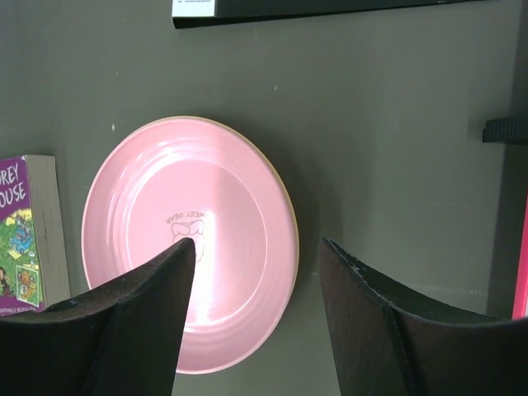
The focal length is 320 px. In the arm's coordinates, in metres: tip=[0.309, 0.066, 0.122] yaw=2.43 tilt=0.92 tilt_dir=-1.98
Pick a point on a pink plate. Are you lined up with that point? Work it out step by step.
Pink plate: at (182, 199)
Where the gripper would land if lowered vertically: (296, 229)
Offset right in the picture ≈ -0.102 m
Offset up in the picture ≈ 0.019 m
Picture right, in the arm's axes = (cos(yaw), sin(yaw)) = (cos(2.43), sin(2.43)) = (-0.757, 0.653)
Picture up, in the arm's axes = (-sin(yaw), cos(yaw)) = (-0.653, -0.757)
Move = offset right · picture right + offset up · picture up = -0.102 · (-0.757, 0.653) + 0.019 · (-0.653, -0.757) = (0.065, -0.081) m
Target = tip + move = (0.309, 0.066) + (0.065, -0.081) = (0.374, -0.015) m
Distance to move = √(0.065² + (-0.081)²) = 0.104 m
Lined up (within 0.02 m)? 0.104 ≥ 0.02, so no
